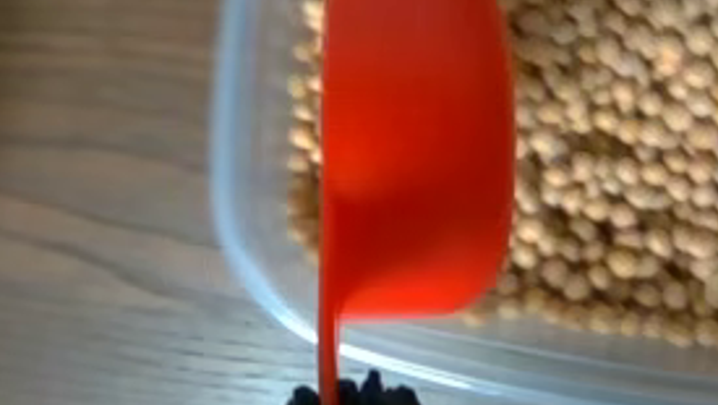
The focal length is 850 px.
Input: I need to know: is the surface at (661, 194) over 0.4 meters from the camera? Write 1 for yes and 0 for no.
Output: 0
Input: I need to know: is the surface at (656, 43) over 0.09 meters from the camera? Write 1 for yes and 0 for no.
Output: 1
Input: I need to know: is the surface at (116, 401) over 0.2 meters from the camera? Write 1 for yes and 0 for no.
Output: 1
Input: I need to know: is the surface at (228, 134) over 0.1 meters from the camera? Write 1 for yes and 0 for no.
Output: 1
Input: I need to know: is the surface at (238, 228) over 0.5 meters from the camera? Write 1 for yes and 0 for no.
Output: 0
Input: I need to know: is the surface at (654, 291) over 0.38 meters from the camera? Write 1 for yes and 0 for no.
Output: 0
